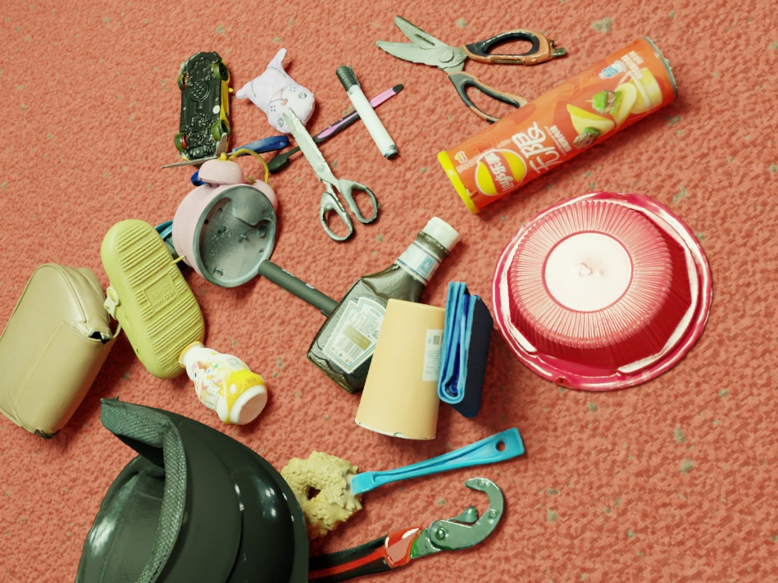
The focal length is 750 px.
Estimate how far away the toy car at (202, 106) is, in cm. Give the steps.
Opposite edges: (201, 52), (201, 159)
Actual size across the line of sight ≈ 13.7 cm
Apparent size = 159 − 52 = 107 px
Distance = focal length × actual size / apparent size = 750 × 13.7 / 107 = 96.0 cm
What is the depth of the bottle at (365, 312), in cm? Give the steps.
Opposite edges: (434, 217), (329, 378)
Actual size across the line of sight ≈ 19.6 cm
Apparent size = √((434 − 329)² + (378 − 217)²) = 192 px
Distance = focal length × actual size / apparent size = 750 × 19.6 / 192 = 76.6 cm
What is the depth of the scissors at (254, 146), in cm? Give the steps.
Opposite edges: (166, 167), (286, 135)
Actual size across the line of sight ≈ 14.3 cm
Apparent size = √((286 − 166)² + (167 − 135)²) = 124 px
Distance = focal length × actual size / apparent size = 750 × 14.3 / 124 = 86.5 cm
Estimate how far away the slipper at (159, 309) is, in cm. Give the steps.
Opposite edges: (109, 229), (183, 369)
Actual size across the line of sight ≈ 18.1 cm
Apparent size = √((183 − 109)² + (369 − 229)²) = 158 px
Distance = focal length × actual size / apparent size = 750 × 18.1 / 158 = 85.9 cm
